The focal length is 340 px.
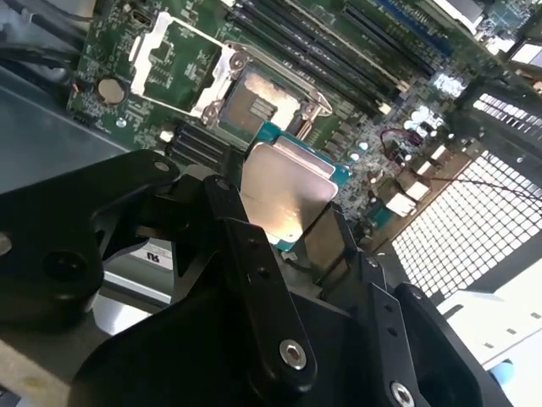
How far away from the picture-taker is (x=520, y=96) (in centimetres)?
23.2

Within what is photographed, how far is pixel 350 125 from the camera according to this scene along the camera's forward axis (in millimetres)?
289

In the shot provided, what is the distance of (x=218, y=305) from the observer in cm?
7.6

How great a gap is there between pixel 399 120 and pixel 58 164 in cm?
27.5

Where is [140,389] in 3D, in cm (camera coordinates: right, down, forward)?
(-2.1, 3.0, 5.4)

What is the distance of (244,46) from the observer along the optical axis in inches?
10.12

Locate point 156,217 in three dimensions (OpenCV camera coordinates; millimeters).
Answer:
(-34, 4, 100)

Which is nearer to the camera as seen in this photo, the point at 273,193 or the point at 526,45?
the point at 273,193

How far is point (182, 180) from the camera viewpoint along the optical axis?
11.2 centimetres

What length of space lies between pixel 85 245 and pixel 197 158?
0.817 ft

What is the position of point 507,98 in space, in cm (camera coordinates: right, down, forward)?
(17.3, -7.6, 24.1)

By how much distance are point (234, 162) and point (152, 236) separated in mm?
48

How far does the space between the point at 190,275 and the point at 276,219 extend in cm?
6.3

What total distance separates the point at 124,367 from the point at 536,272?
21.2 centimetres

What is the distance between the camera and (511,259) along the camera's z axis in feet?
0.67

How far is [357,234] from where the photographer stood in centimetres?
34.5

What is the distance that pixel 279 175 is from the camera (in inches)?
5.53

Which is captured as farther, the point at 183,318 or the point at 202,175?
the point at 202,175

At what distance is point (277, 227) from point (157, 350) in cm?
9.9

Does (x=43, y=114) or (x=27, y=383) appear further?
(x=43, y=114)

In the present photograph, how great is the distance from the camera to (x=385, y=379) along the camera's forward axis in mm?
67

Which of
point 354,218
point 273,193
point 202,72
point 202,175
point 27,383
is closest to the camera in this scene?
point 27,383

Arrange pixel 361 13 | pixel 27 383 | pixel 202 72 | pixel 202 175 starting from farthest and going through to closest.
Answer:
pixel 202 72
pixel 361 13
pixel 202 175
pixel 27 383
